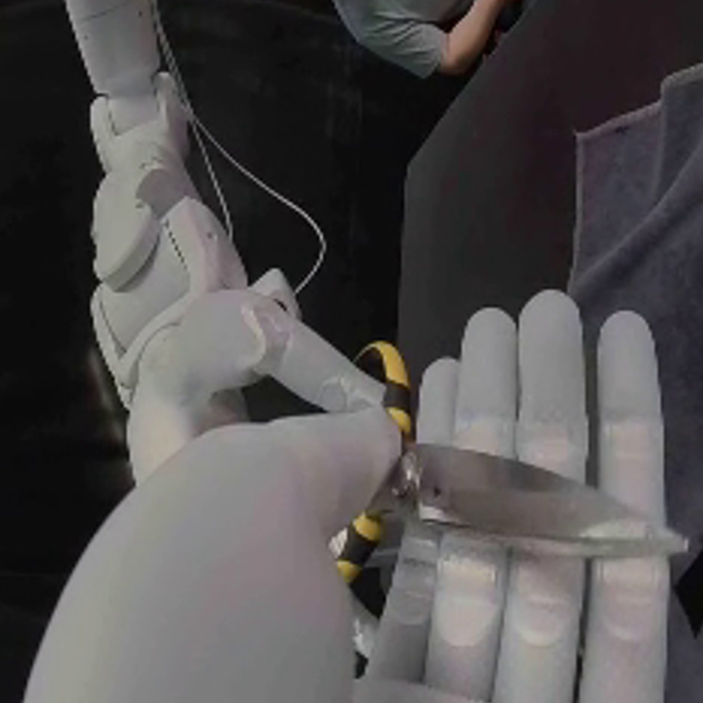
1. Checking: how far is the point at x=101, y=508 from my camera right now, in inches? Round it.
about 46in
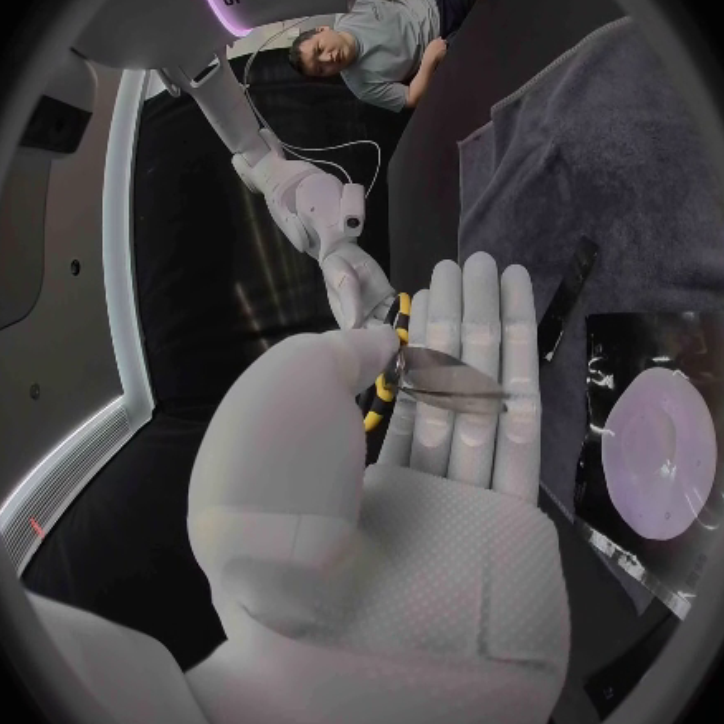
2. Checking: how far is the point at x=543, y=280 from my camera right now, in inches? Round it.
about 6in
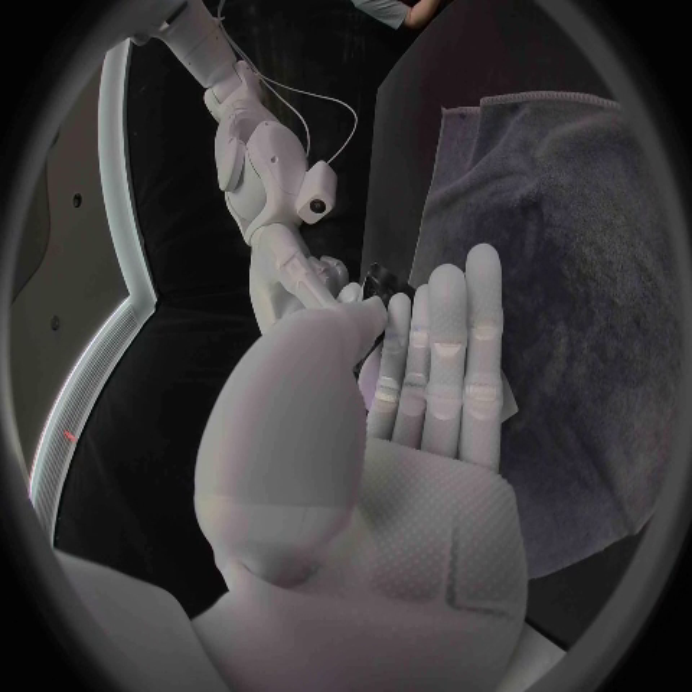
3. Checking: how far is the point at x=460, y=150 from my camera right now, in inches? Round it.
about 6in
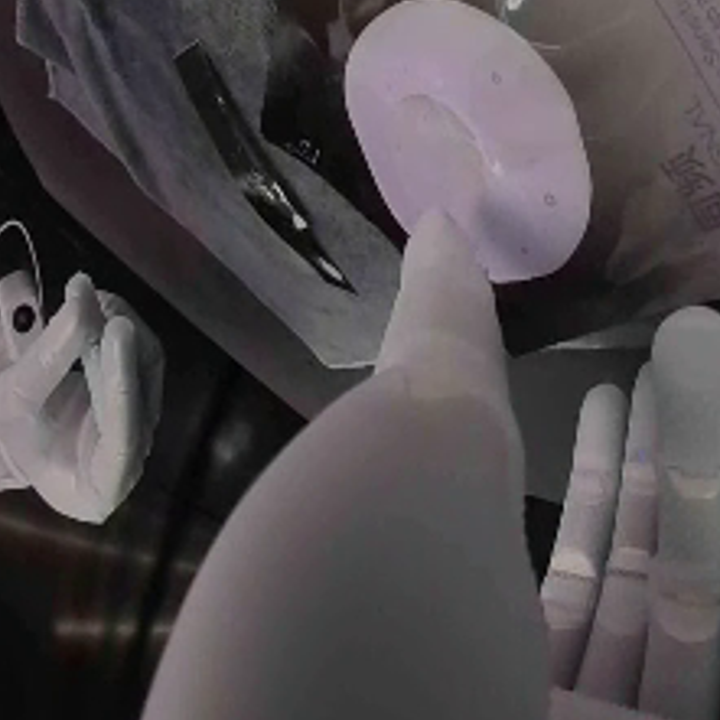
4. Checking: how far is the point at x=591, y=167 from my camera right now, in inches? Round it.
about 4in
